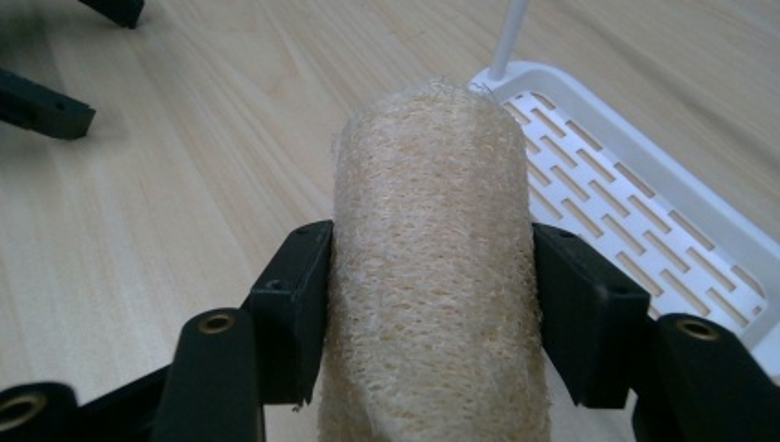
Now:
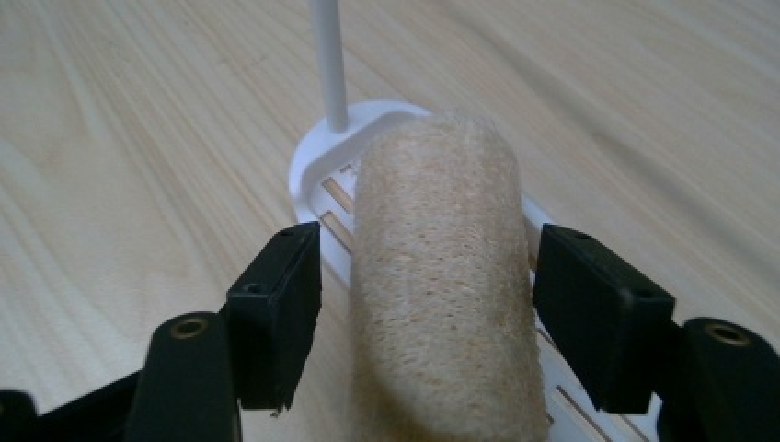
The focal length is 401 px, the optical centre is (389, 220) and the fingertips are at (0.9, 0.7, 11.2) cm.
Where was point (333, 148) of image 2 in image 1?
[493, 90]
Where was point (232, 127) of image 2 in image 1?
[404, 78]
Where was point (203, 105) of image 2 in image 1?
[380, 61]
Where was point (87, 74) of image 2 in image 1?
[294, 35]
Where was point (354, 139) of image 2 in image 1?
[506, 86]
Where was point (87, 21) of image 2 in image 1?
[290, 0]
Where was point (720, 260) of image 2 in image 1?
out of view
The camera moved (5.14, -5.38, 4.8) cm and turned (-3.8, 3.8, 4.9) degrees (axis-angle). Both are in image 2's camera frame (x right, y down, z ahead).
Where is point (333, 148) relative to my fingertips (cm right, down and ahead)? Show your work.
Same point in image 1: (493, 90)
Lens distortion: small
With the camera's turn undone = (493, 90) rotated by (3.8, -3.8, -4.9) degrees = (455, 55)
Shift in x = 455 - 333 = 122 px
Pixels from centre = 455 - 389 = 66 px
Depth = (focal length * move right - pixels from centre * move ahead) / shift = (401 * 5.14 - 66 * 4.8) / 122 = (2061.14 - 316.8) / 122 = 1744.34 / 122 = 14.3 cm
Right of the camera = (x - centre x) * depth / focal length = (333 - 389) * 14.3 / 401 = -2.0 cm
Down from the camera = (y - centre y) * depth / focal length = (148 - 220) * 14.3 / 401 = -2.6 cm
From the fingertips = (right, down, depth) - fingertips = (-2.0, -2.6, 14.3) - (0.9, 0.7, 11.2) = (-2.9, -3.3, 3.1) cm
Would closing now pinch that exact spot? no
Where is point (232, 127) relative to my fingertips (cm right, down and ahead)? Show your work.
Same point in image 1: (404, 78)
Lens distortion: small
With the camera's turn undone = (404, 78) rotated by (3.8, -3.8, -4.9) degrees = (364, 48)
Shift in x = 364 - 232 = 132 px
Pixels from centre = 364 - 389 = -25 px
Depth = (focal length * move right - pixels from centre * move ahead) / shift = (401 * 5.14 - (-25) * 4.8) / 132 = (2061.14 - (-120)) / 132 = 2181.14 / 132 = 16.5 cm
Right of the camera = (x - centre x) * depth / focal length = (232 - 389) * 16.5 / 401 = -6.5 cm
Down from the camera = (y - centre y) * depth / focal length = (127 - 220) * 16.5 / 401 = -3.8 cm
From the fingertips = (right, down, depth) - fingertips = (-6.5, -3.8, 16.5) - (0.9, 0.7, 11.2) = (-7.4, -4.5, 5.3) cm
Would closing now pinch that exact spot? no
